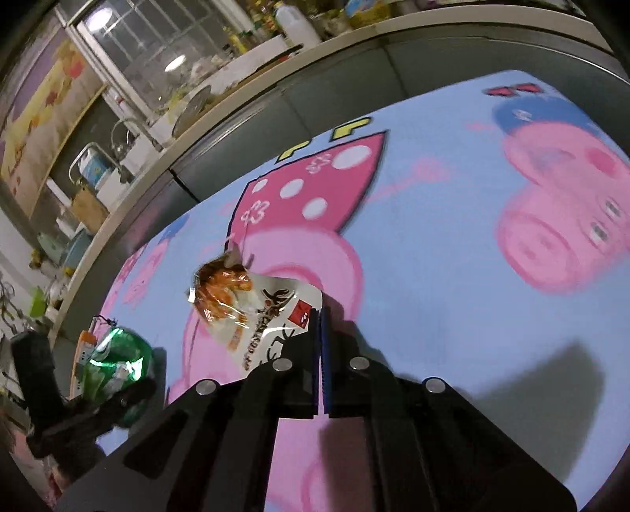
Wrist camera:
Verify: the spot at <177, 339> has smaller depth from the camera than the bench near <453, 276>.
No

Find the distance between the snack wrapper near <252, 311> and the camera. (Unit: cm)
Around 15.9 centimetres

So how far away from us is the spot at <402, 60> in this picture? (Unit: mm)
Around 532 millimetres

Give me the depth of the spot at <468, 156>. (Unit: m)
Around 0.152 metres

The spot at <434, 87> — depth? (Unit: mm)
Around 513 millimetres

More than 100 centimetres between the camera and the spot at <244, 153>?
No

